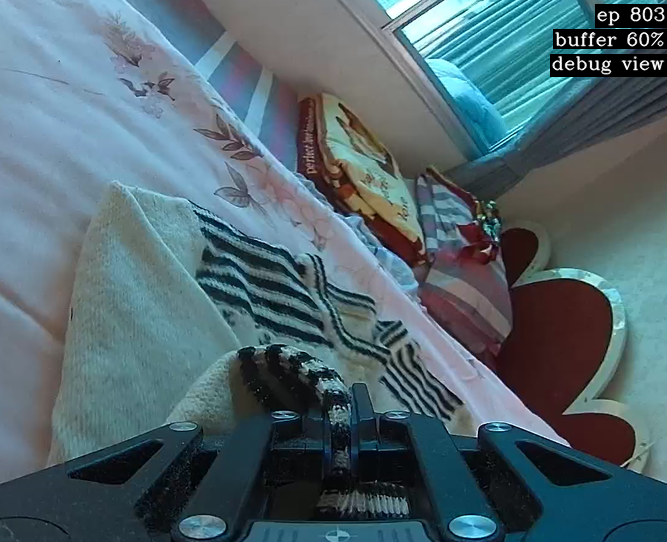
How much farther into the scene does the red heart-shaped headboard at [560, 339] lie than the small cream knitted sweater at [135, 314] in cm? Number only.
143

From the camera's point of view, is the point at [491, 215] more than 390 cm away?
nope

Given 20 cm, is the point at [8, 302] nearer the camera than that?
yep

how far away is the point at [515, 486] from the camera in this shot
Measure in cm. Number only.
7

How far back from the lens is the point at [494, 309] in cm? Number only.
148

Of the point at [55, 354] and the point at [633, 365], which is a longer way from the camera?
point at [633, 365]

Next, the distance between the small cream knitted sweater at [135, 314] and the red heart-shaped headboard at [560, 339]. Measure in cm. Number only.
174

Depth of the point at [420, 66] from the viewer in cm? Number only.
170

